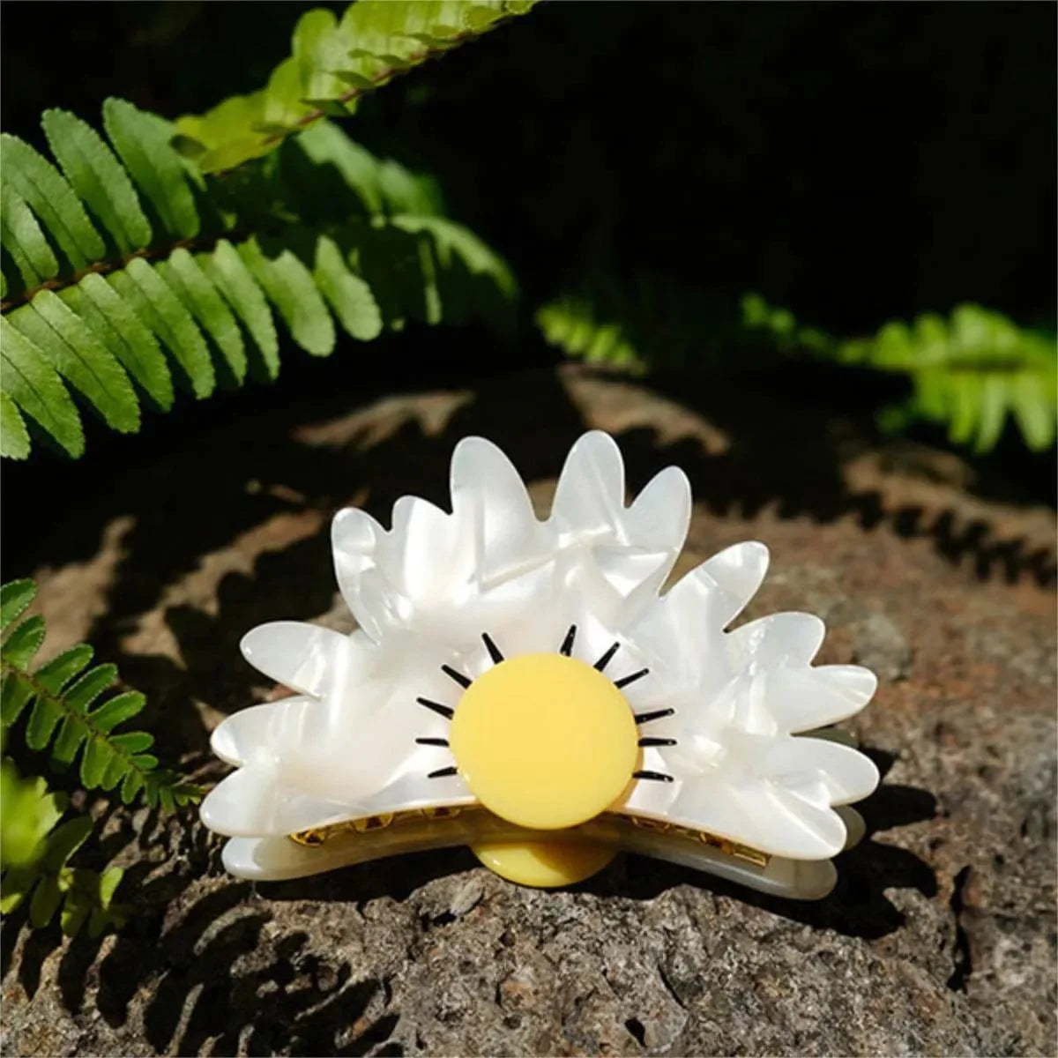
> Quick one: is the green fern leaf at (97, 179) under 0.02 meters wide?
yes
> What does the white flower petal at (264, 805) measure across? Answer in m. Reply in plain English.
I'd put it at 0.010 meters.
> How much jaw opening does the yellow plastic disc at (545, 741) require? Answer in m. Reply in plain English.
Somewhere near 0.027 meters.
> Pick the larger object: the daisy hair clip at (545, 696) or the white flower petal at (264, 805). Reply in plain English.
In real life, the daisy hair clip.
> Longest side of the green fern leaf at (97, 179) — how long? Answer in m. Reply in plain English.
Maybe 0.028 meters.
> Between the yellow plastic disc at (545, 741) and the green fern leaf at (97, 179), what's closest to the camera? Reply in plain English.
Should be the yellow plastic disc.
